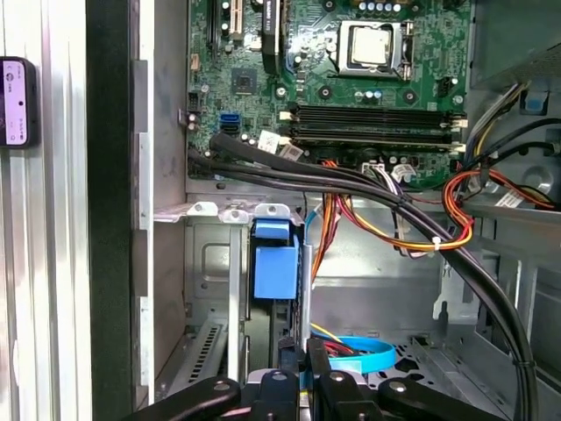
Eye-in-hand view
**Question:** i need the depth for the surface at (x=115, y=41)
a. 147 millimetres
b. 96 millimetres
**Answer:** a

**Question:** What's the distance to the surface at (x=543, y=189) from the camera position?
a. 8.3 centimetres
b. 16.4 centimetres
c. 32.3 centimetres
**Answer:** c

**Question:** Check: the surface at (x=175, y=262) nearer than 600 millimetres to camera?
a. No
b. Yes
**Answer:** b

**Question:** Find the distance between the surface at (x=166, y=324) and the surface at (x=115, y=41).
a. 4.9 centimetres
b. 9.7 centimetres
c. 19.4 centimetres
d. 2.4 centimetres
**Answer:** c

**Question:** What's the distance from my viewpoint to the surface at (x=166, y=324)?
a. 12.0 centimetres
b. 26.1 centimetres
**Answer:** b

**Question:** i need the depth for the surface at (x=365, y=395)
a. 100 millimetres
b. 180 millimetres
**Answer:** a

